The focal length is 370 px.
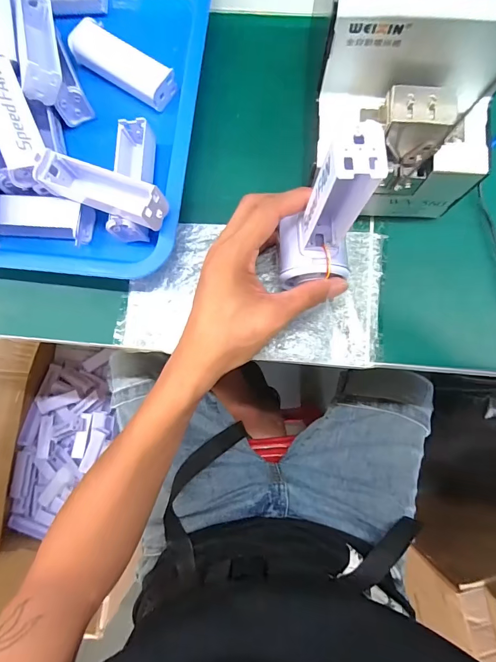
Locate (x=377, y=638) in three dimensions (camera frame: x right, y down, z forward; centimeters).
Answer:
(9.4, 22.4, 26.8)

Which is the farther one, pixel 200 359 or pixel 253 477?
pixel 253 477

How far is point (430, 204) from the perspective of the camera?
310 mm

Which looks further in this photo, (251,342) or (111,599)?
(111,599)

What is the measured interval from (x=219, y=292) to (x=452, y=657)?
0.937 ft

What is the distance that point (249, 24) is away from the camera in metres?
0.352

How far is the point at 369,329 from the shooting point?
1.059 feet

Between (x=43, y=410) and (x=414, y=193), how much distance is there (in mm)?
923

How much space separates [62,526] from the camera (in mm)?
311

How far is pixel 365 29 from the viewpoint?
220 mm

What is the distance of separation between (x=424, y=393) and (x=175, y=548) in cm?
39.7

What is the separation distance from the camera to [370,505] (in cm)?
47.6

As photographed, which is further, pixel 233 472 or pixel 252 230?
pixel 233 472

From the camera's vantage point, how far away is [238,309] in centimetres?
26.2

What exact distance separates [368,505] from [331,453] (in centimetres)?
7.8

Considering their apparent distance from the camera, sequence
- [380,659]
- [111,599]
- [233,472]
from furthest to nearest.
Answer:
1. [111,599]
2. [233,472]
3. [380,659]

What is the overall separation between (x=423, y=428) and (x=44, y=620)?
492 mm

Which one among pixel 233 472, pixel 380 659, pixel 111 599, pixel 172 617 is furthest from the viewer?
pixel 111 599

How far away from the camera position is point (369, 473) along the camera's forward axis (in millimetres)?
493

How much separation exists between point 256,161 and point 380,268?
0.186m

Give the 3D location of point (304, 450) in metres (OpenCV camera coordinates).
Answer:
(0.081, 0.172, 0.530)

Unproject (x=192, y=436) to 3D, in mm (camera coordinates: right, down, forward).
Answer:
(-71, 135, 474)

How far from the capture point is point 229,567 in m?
0.387
